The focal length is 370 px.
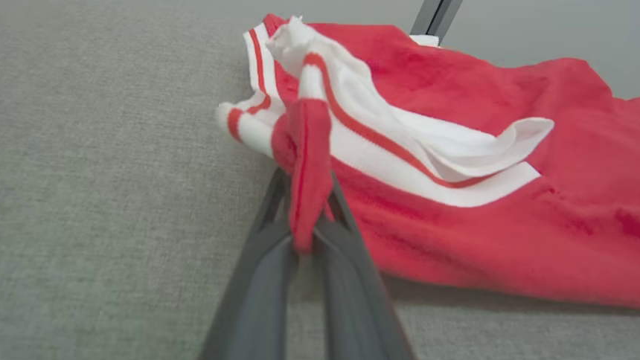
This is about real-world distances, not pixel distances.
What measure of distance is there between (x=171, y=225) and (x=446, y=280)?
0.111 metres

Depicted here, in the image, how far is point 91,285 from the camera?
12.4 centimetres

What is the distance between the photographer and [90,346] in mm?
113

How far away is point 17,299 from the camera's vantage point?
0.116 metres

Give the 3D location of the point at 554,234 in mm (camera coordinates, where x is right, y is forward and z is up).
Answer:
(110, 174, -26)

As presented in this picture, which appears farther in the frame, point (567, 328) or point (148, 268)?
point (567, 328)

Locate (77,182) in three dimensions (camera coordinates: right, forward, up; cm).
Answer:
(-10.1, 14.9, -0.1)

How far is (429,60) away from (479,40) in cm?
47.3

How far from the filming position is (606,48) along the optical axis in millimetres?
655

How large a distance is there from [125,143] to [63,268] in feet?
0.211

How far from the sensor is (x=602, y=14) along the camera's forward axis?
607 millimetres

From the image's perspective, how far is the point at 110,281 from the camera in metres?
0.126

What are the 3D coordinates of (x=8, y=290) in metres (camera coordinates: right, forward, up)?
(-0.102, 0.117, -0.037)

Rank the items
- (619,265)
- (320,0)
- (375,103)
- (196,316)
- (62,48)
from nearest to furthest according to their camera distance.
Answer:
(196,316), (375,103), (619,265), (62,48), (320,0)

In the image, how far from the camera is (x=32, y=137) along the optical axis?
0.520 feet

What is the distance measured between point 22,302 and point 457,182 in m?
0.172

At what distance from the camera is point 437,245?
14.3 cm

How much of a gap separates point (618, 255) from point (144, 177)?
22.6cm

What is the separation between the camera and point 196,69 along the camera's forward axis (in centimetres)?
22.5

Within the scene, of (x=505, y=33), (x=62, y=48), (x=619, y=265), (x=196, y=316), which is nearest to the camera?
(x=196, y=316)

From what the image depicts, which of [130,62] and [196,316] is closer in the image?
[196,316]

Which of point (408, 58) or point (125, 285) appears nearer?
point (125, 285)

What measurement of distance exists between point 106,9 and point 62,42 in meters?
0.071
